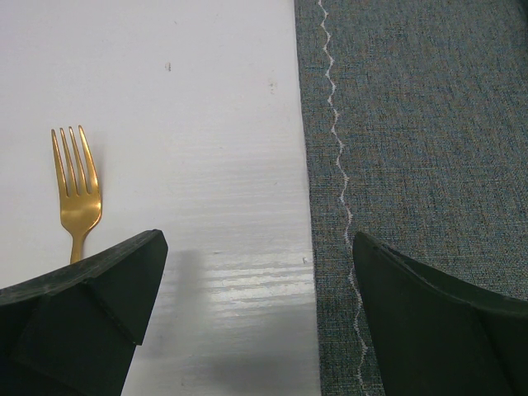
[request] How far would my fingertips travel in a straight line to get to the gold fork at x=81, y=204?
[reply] Approx. 4.4 in.
